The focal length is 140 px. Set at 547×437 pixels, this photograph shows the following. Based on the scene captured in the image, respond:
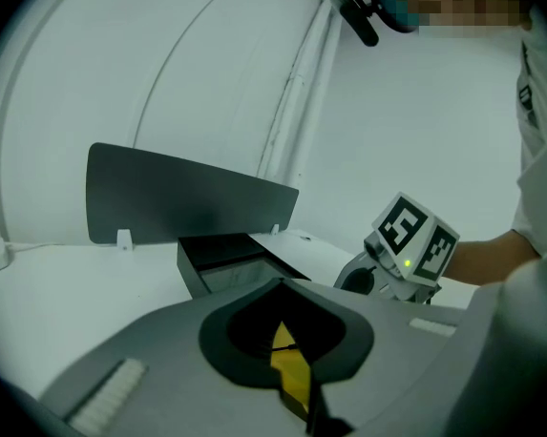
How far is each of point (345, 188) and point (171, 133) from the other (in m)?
0.875

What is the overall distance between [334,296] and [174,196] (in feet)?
1.360

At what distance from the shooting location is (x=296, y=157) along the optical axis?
766 mm

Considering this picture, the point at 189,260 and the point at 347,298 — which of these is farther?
the point at 189,260

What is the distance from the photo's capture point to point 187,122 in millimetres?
378

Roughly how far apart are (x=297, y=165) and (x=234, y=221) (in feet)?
1.571

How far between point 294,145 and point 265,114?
0.268 m

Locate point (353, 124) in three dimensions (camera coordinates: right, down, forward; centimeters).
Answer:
(50.0, -58.4, 71.7)

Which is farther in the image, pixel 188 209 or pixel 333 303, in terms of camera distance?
pixel 188 209

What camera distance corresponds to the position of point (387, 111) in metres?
0.589

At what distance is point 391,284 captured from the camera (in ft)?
0.424

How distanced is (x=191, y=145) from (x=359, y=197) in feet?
2.810

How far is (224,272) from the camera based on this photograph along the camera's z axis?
277 millimetres

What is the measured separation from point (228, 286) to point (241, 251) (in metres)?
0.112

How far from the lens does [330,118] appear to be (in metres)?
0.792

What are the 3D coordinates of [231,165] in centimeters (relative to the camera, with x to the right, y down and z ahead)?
(-17.7, -22.0, 56.7)

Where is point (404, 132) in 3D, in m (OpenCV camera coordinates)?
(0.748, -0.483, 0.557)

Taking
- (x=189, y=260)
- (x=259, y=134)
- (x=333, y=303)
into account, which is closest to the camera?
(x=333, y=303)

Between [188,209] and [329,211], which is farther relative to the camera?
[329,211]

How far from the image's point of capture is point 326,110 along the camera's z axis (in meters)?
0.800

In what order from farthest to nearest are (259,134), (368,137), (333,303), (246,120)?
(368,137) > (259,134) > (246,120) > (333,303)

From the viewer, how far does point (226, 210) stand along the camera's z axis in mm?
484

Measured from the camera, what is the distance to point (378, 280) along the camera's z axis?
0.496 ft
